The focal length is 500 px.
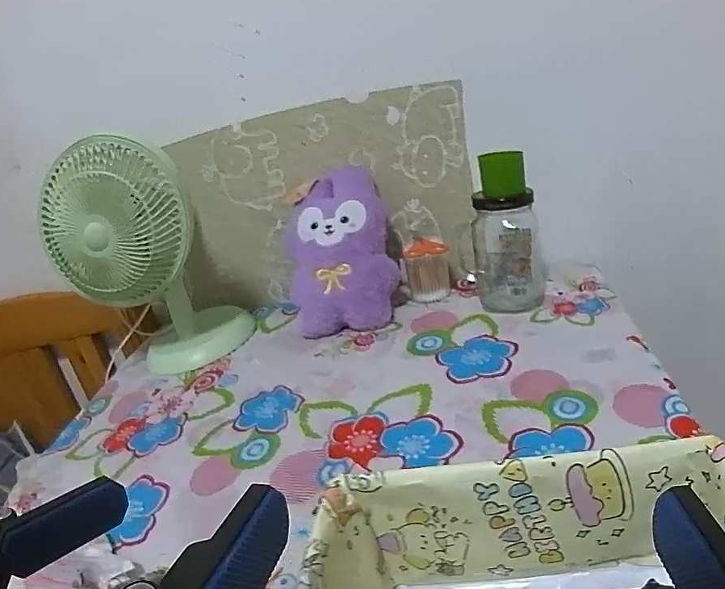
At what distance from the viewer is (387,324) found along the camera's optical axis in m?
0.618

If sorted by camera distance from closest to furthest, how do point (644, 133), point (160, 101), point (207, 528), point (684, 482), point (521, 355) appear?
1. point (684, 482)
2. point (207, 528)
3. point (521, 355)
4. point (644, 133)
5. point (160, 101)

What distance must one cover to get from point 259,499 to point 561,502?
0.166m

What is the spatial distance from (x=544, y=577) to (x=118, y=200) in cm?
54.0

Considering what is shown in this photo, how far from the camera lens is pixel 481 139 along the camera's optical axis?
64.6cm

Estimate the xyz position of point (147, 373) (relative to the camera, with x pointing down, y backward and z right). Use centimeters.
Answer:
(10.2, -65.7, -31.0)

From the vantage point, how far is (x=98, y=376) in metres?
0.868

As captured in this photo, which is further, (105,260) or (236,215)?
(236,215)

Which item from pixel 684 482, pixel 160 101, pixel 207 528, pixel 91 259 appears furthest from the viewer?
pixel 160 101

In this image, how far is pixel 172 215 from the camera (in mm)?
544

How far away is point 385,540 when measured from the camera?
23.8cm

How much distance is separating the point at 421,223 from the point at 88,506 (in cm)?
61.4

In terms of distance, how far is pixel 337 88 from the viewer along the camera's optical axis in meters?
0.651

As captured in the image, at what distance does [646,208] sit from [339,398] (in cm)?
51.0

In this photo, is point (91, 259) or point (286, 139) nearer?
point (91, 259)

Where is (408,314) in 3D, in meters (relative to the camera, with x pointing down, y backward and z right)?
(0.025, -0.634, 0.058)

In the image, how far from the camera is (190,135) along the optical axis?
2.322 feet

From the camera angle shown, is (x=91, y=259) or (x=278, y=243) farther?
(x=278, y=243)

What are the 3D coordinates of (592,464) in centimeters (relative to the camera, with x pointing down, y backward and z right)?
(7.8, -20.1, 10.5)

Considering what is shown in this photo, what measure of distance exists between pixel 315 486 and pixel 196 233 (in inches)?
20.34

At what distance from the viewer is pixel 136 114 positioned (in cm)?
70.3

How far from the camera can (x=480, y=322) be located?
1.870 ft

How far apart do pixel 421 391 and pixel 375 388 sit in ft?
0.164
